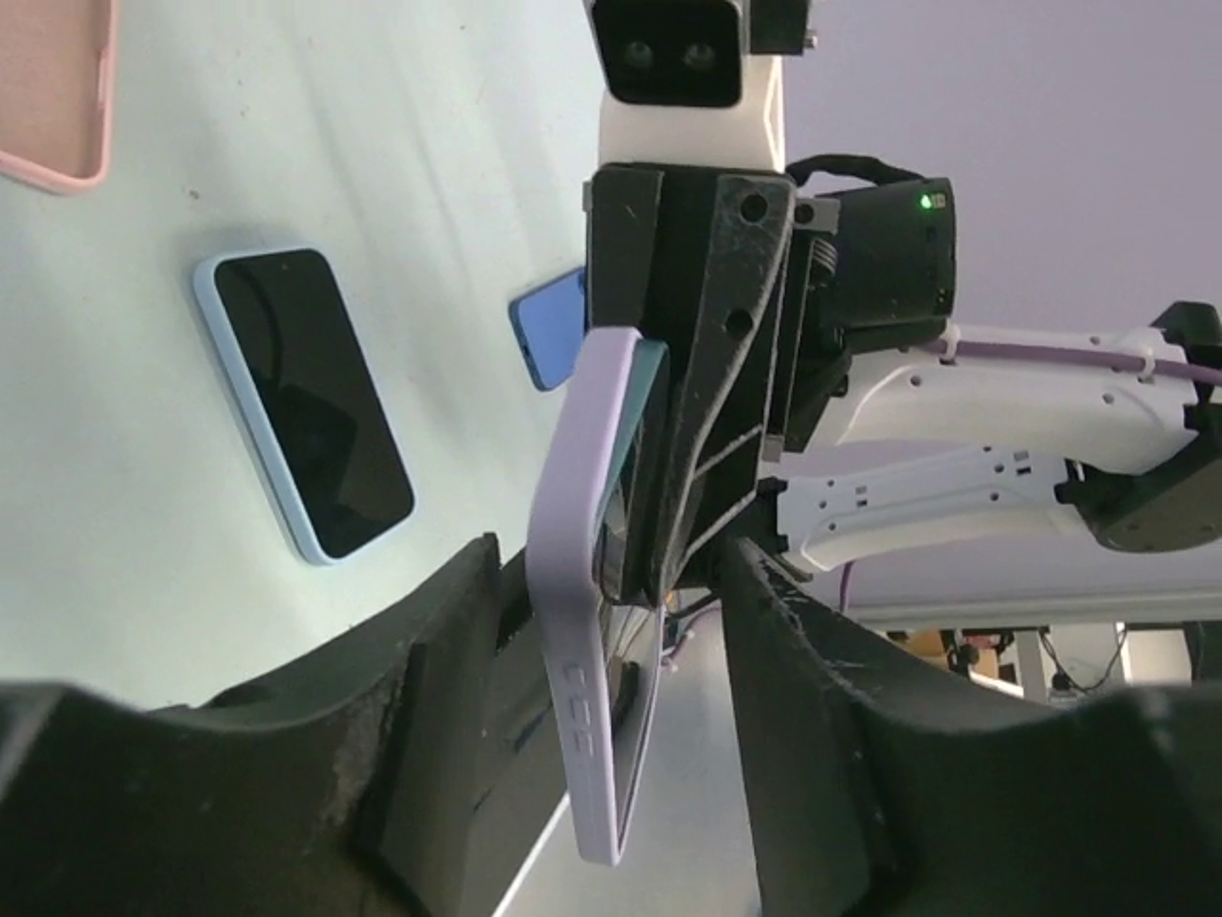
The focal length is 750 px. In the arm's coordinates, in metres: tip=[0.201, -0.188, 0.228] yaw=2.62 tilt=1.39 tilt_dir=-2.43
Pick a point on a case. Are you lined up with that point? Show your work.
Case: at (573, 631)
Where the gripper would land if it went straight down: (41, 617)
Gap right in the picture ≈ -0.008 m, ignoring height (the point only appears right of the landing spot because of the viewpoint)
Gap up in the picture ≈ -0.016 m
Picture right, in the arm's axes = (cos(yaw), sin(yaw)) = (cos(2.62), sin(2.62)) = (-0.867, 0.498)
Picture up, in the arm's axes = (-sin(yaw), cos(yaw)) = (-0.498, -0.867)
Move = gap right * picture right + gap up * picture up = -0.008 * (-0.867, 0.498) + (-0.016) * (-0.498, -0.867) = (0.015, 0.010) m
Goal = tip + move = (0.201, -0.188) + (0.015, 0.010) = (0.216, -0.178) m
Distance to move = sqrt(0.015^2 + 0.010^2) = 0.018 m
Lined up (within 0.02 m)? 0.018 < 0.02, so yes
